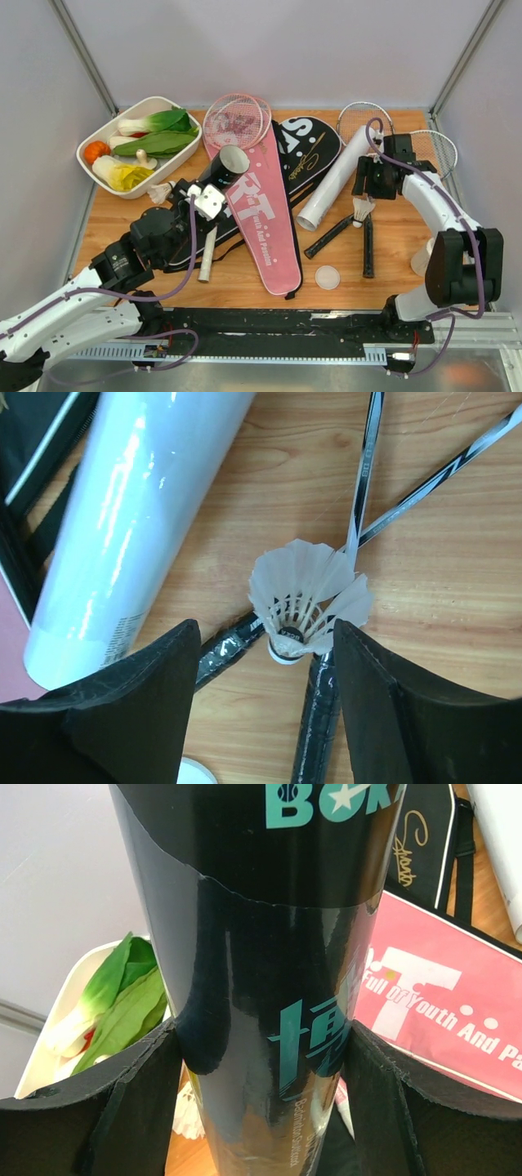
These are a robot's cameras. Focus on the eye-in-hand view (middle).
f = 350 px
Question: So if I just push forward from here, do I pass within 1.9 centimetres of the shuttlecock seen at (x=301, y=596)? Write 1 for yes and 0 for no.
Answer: 0

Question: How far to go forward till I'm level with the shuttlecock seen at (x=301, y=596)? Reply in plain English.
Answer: Around 3.4 centimetres forward.

